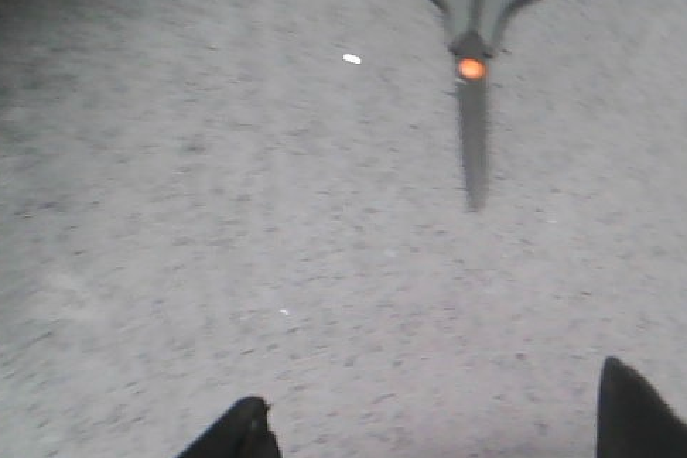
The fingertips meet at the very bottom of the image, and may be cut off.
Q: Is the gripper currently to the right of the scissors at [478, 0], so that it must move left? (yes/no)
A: No.
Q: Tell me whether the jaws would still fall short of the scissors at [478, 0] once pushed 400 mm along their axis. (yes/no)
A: No.
